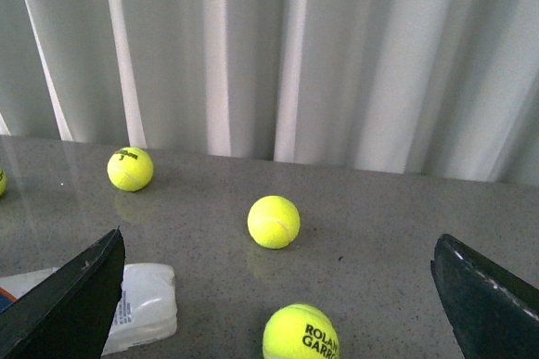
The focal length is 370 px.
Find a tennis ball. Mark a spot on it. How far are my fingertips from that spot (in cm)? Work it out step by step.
Where the fingertips would meet: pixel (271, 242), depth ~ 10.0 cm
Tennis ball: pixel (301, 340), depth ~ 30.1 cm
Ahead = object depth - fingertip depth = 30.1 - 10.0 = 20.1 cm
Right of the fingertips ~ 4.0 cm
Down from the fingertips ~ 12.6 cm
Total distance = sqrt(ahead**2 + right**2 + down**2) = sqrt(20.1**2 + 4.0**2 + 12.6**2) = 24.1 cm
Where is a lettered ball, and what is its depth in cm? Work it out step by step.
Position in the image: (129, 164)
Edges: (108, 169), (153, 169)
Apparent span = 153 - 108 = 45 px
Real span ~ 6.7 cm
Depth = focal length * real span / apparent span = 370 * 6.7 / 45 = 55.1 cm
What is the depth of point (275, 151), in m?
0.69
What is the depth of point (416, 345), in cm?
37.0
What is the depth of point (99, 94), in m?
0.69
